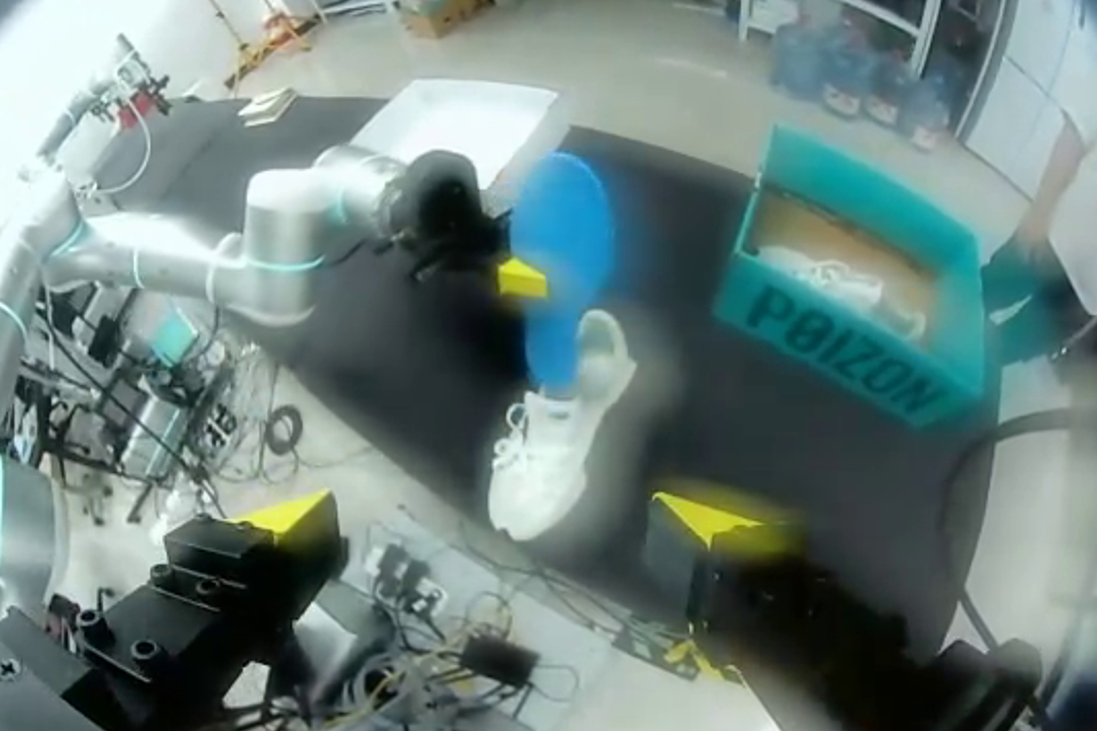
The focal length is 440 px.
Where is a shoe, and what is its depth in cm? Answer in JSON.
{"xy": [538, 470], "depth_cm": 47.0}
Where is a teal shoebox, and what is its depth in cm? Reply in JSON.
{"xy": [822, 204], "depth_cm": 56.4}
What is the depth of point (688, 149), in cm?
171.0
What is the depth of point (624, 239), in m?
0.659
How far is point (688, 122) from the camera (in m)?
1.777
